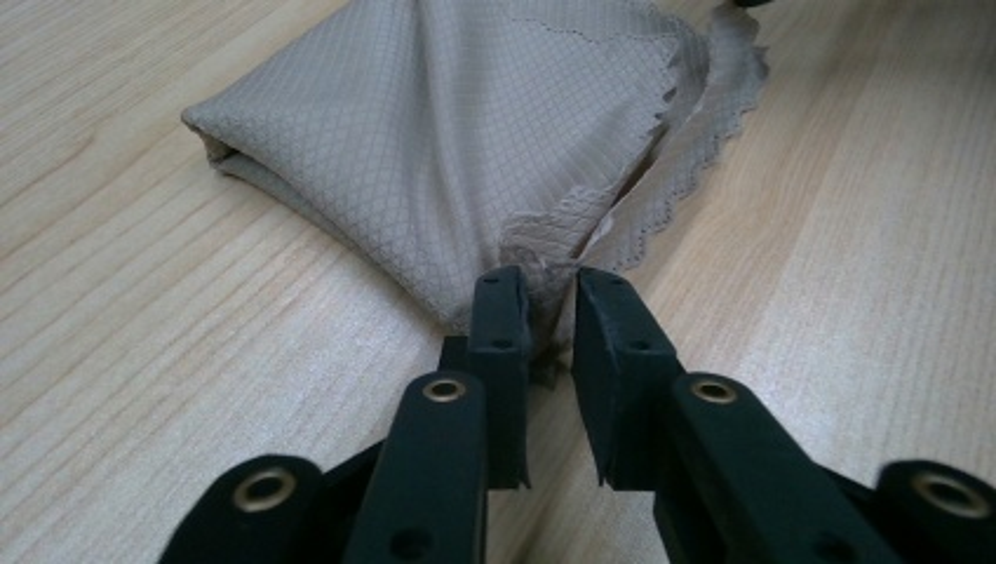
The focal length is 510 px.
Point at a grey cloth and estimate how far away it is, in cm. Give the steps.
Pixel: (459, 125)
Opposite edges: (214, 166), (703, 166)
Size in pixels = 703 − 214 = 489 px
Real size ≈ 12.7 cm
Depth = focal length × real size ÷ size in pixels = 510 × 12.7 ÷ 489 = 13.2 cm
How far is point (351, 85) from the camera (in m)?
0.11
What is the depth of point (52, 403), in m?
0.11
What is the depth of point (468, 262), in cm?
10.3
